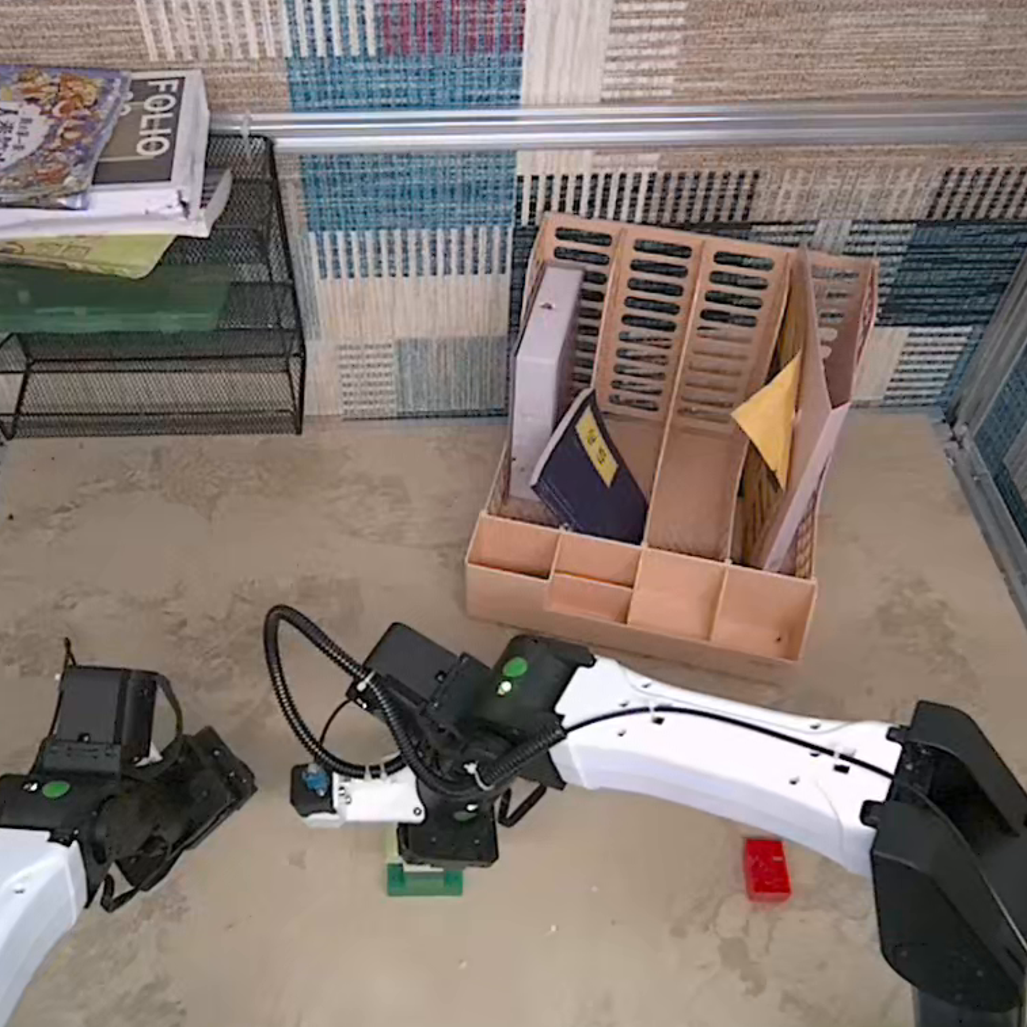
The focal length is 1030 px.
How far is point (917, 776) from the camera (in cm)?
52.9
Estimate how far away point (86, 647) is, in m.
1.04
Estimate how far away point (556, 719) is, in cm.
58.1
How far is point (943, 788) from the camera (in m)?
0.53
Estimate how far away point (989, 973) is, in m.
0.47
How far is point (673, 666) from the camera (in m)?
1.02
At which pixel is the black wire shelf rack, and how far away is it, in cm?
(205, 330), 95.2 cm
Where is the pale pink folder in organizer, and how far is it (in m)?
(790, 548), 0.952 m
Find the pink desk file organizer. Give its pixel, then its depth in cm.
(680, 406), 118.0 cm
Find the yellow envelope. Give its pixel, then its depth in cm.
(768, 419), 88.0 cm
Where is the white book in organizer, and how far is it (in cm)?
(544, 353), 99.2 cm
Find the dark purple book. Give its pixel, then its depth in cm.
(585, 476), 104.3 cm
